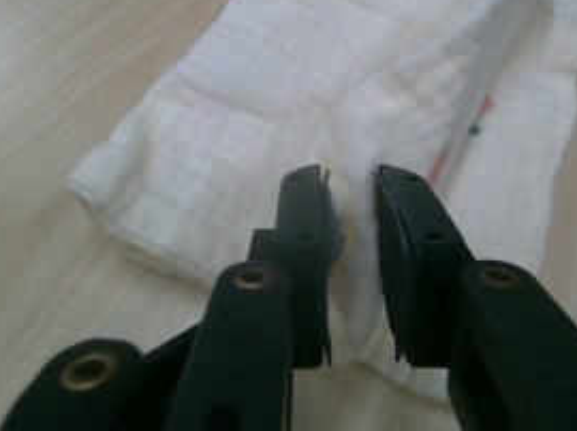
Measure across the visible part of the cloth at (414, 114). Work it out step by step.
Physical span ≈ 13.4 cm
Edges: (220, 13), (550, 184)
Apparent span = √((550 − 220)² + (184 − 13)²) = 372 px
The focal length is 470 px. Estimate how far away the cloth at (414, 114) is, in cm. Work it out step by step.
Depth = focal length × physical span / apparent span = 470 × 13.4 / 372 = 16.9 cm
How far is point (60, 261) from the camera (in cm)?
13.0
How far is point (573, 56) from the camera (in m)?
0.197
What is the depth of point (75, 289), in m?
0.126
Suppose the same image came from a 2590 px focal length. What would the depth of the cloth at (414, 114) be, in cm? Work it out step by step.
Depth = focal length × physical span / apparent span = 2590 × 13.4 / 372 = 93.3 cm
